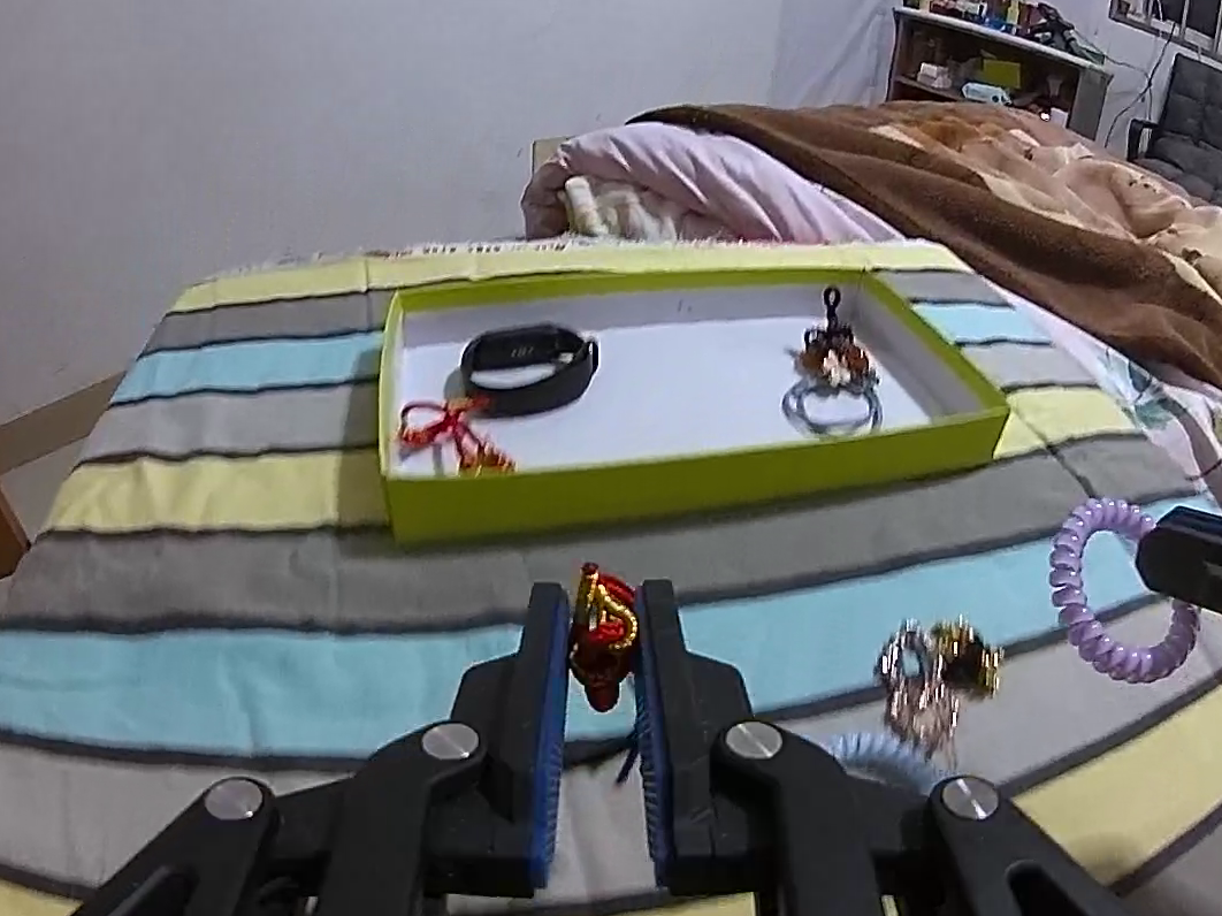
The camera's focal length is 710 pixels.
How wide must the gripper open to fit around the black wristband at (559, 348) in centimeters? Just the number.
6.9
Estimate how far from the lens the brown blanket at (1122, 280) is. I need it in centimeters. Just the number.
62.0
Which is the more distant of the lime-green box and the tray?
tray
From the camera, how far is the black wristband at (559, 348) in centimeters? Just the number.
35.4
